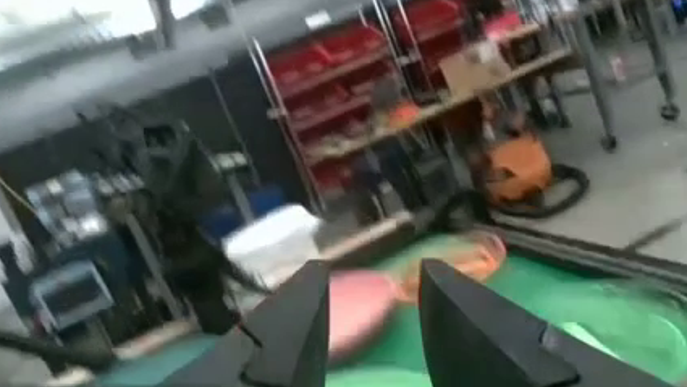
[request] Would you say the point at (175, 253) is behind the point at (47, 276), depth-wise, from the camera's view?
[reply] No
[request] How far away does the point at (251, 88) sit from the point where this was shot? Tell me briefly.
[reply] I'd estimate 4.25 m.
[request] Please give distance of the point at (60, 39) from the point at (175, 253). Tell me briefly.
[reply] It comes to 4.17 m.
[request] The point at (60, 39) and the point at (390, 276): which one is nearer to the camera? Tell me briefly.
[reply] The point at (390, 276), it seems.
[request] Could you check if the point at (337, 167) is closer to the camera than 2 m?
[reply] No
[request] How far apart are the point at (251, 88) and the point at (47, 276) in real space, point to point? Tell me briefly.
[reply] My estimate is 2.31 m.
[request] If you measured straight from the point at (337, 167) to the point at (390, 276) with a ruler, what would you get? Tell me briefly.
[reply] Approximately 3.45 m.
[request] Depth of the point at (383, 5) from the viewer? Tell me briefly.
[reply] Estimated at 4.37 m.
